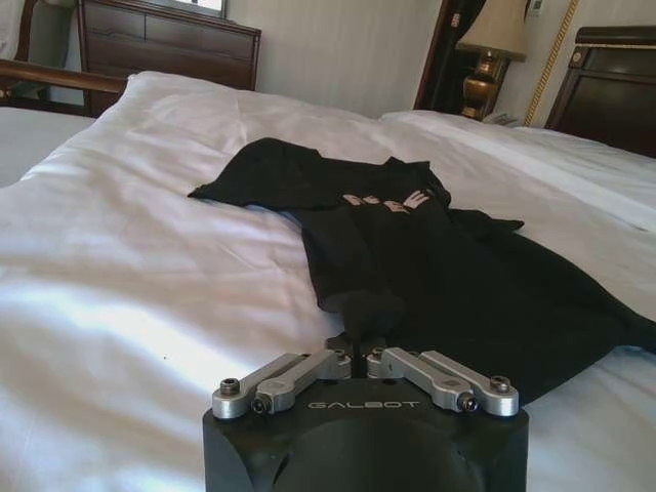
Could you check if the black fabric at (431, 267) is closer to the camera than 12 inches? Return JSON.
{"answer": false}
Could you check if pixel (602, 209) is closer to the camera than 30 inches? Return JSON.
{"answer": false}
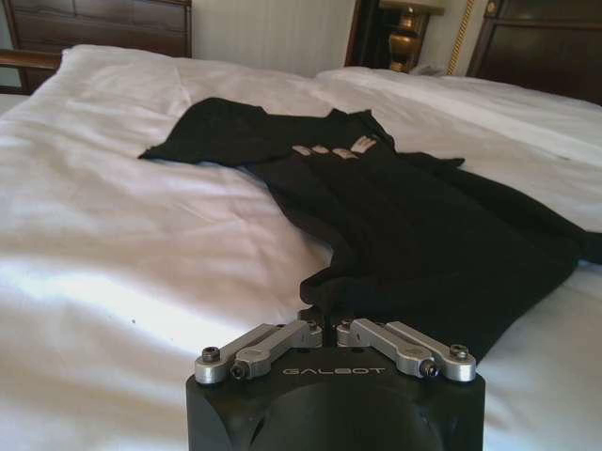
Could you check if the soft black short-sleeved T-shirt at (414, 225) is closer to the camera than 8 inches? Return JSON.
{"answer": false}
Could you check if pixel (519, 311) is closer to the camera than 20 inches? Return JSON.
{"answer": true}
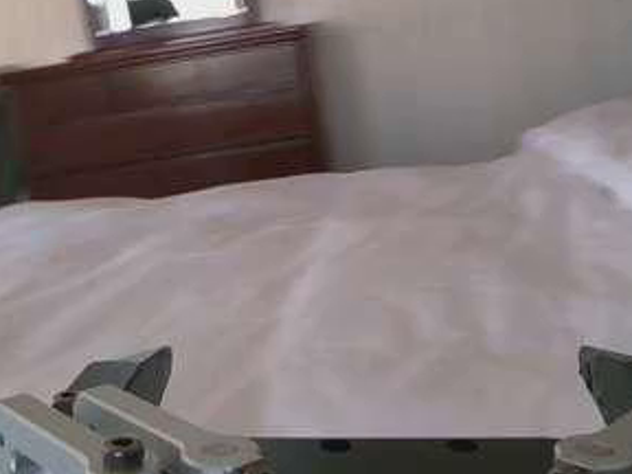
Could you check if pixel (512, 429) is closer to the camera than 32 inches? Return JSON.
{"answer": true}
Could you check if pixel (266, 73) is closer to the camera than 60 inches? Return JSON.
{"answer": false}
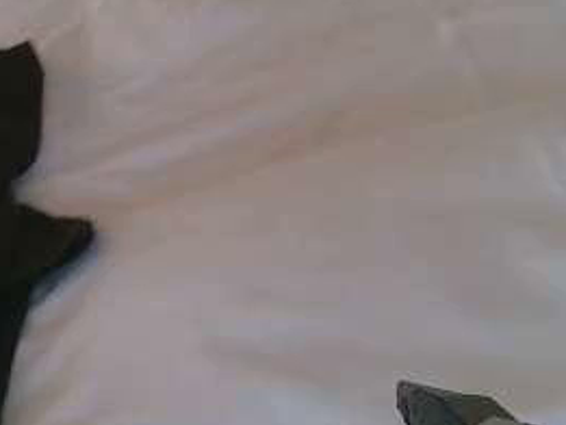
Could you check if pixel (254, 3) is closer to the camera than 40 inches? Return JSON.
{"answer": true}
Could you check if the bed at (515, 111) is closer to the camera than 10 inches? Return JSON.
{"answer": false}
